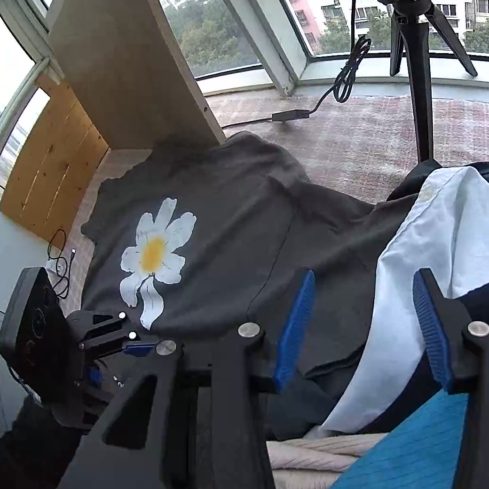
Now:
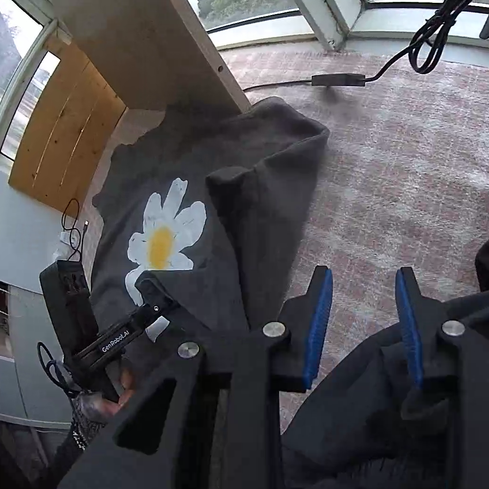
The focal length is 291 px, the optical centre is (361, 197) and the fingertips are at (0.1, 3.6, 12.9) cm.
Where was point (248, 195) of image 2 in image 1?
[227, 202]
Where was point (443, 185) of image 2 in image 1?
[364, 176]
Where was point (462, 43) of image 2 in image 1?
[380, 81]
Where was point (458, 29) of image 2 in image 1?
[376, 72]
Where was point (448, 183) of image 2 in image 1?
[367, 174]
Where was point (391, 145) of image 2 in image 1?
[328, 156]
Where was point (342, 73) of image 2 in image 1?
[293, 109]
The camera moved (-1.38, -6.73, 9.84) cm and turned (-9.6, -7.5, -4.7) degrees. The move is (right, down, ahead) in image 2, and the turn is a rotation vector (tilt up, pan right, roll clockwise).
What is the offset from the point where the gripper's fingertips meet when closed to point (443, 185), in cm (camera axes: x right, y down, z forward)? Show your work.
Same point in image 1: (364, 176)
Lens distortion: small
Without the rotation = (364, 176) rotated by (9.6, 7.5, 4.7) degrees = (407, 127)
Disparity in y = 127 − 185 = -58 px
Pixels from centre = 127 − 197 = -70 px
Depth = (focal length × move down − pixels from centre × move ahead) ÷ disparity = (291 × (-6.73) − (-70) × 9.84) ÷ (-58) = (-1958.43 − (-688.8)) ÷ (-58) = -1269.63 ÷ (-58) = 21.9 cm
Right of the camera = (x − centre x) × depth ÷ focal length = (443 − 361) × 21.9 ÷ 291 = 6.2 cm
Down from the camera = (y − centre y) × depth ÷ focal length = (185 − 197) × 21.9 ÷ 291 = -0.9 cm
Offset = (right, down, depth) − fingertips = (6.2, -0.9, 21.9) − (0.1, 3.6, 12.9) = (6.1, -4.5, 9.0) cm
Would closing now pinch that exact spot? no
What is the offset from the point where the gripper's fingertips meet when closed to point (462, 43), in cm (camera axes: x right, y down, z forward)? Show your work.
Same point in image 1: (380, 81)
Lens distortion: too large to triangulate
Depth by eye ≈ 25.8 cm
Right of the camera ≈ 10.5 cm
Down from the camera ≈ -16.0 cm
Offset = (right, down, depth) − fingertips = (10.5, -16.0, 25.8) − (0.1, 3.6, 12.9) = (10.4, -19.6, 12.9) cm
Would closing now pinch that exact spot? no
